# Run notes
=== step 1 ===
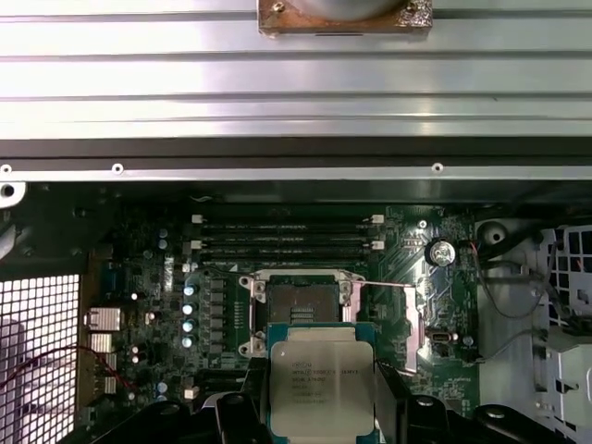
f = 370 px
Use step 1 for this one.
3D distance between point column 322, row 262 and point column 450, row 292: 108 mm
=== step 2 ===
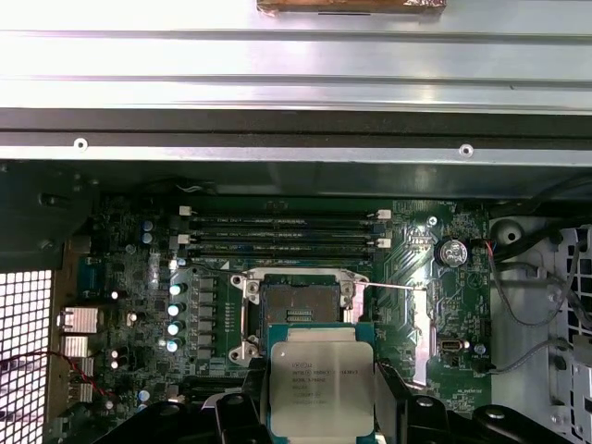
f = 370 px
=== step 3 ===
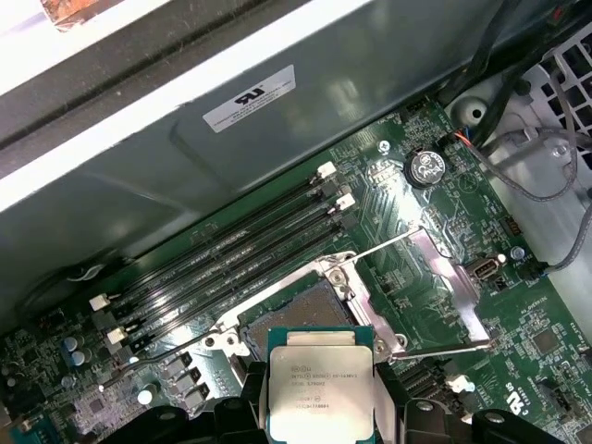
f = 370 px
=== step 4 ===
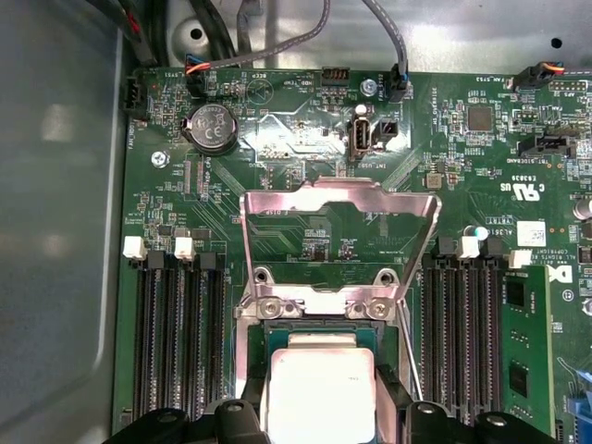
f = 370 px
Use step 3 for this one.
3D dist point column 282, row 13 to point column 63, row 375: 231 mm
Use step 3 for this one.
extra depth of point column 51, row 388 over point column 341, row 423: 61 mm
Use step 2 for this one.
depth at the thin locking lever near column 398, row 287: 273 mm
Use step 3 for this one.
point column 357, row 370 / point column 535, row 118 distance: 204 mm
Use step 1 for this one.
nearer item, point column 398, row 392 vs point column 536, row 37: Point column 398, row 392
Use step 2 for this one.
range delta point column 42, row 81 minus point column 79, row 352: 64 mm
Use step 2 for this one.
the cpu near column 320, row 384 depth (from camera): 149 mm
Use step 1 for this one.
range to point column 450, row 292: 299 mm
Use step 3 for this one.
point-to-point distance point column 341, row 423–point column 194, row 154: 120 mm
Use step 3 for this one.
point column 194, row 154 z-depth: 126 mm
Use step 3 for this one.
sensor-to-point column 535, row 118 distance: 237 mm
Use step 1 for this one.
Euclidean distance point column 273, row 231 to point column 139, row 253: 114 mm
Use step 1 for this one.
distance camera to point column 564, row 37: 329 mm
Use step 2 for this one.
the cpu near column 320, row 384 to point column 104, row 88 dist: 297 mm
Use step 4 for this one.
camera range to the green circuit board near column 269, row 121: 168 mm
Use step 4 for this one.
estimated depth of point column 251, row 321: 159 mm
